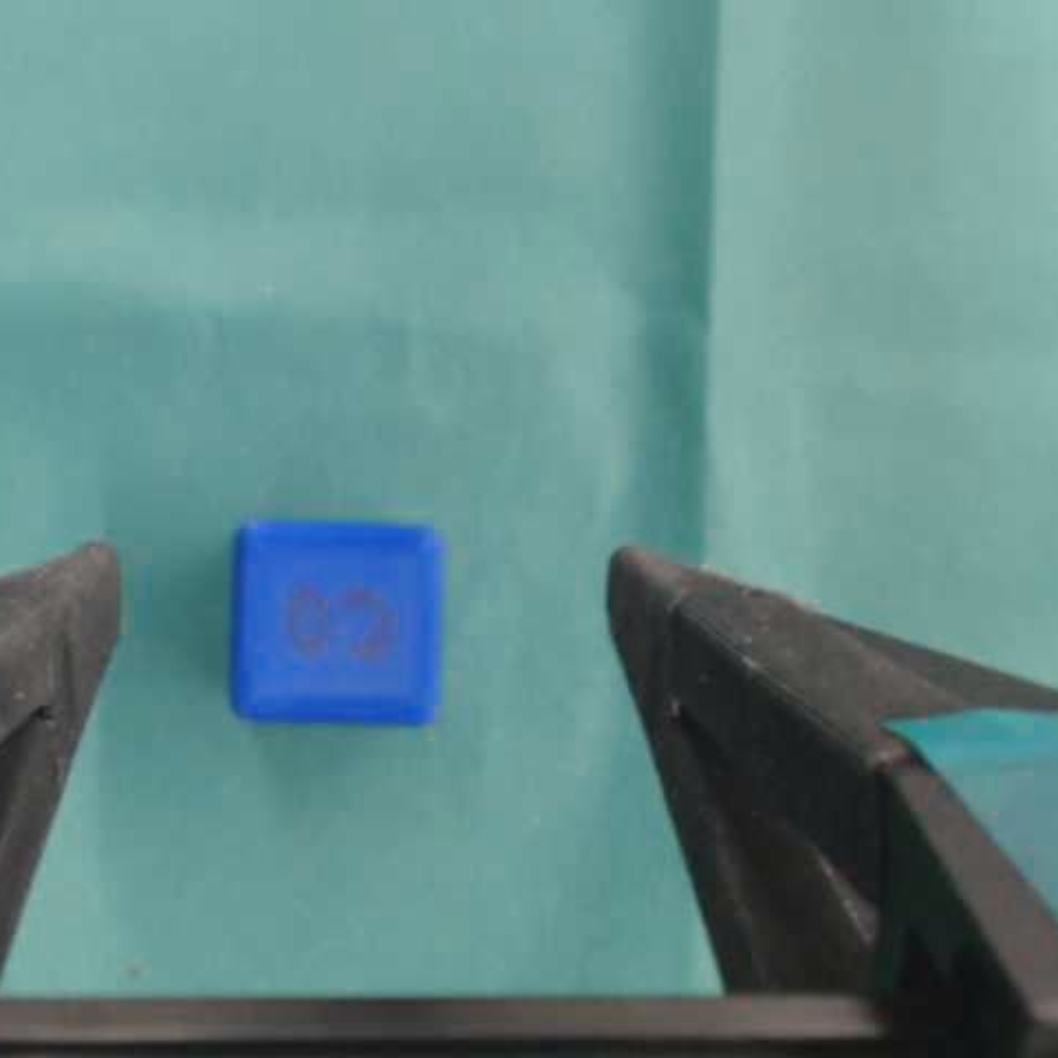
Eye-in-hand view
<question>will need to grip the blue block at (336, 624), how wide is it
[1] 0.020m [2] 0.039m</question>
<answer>[2] 0.039m</answer>
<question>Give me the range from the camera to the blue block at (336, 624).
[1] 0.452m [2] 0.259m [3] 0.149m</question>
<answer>[2] 0.259m</answer>
